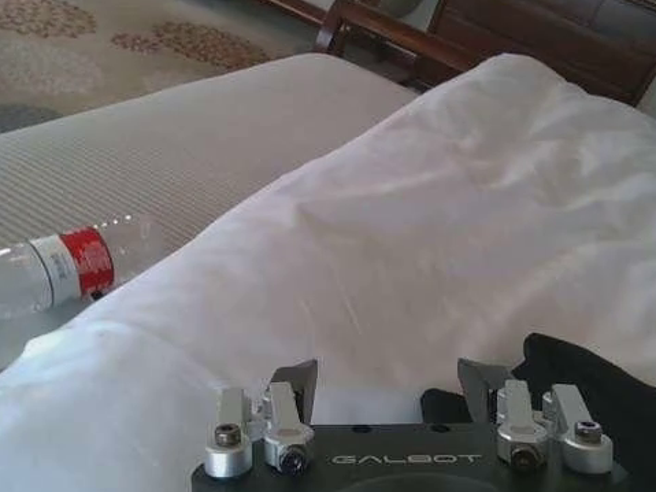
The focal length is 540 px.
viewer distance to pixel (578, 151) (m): 0.88
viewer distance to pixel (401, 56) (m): 3.33
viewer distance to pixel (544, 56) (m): 2.64
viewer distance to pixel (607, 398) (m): 0.33
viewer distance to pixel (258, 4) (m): 3.46
